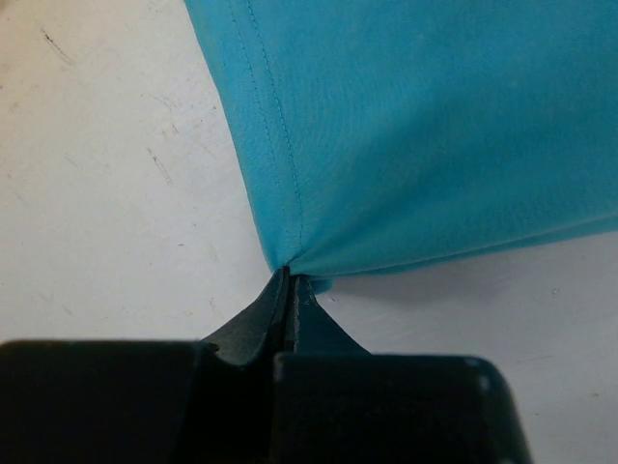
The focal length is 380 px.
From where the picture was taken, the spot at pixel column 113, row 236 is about 17 centimeters away.
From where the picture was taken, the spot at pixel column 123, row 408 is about 3 centimeters away.
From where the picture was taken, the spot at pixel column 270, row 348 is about 8 centimeters away.
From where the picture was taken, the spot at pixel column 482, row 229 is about 12 centimeters away.
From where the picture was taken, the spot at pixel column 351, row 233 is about 13 centimeters away.
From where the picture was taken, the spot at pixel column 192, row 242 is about 16 centimeters away.
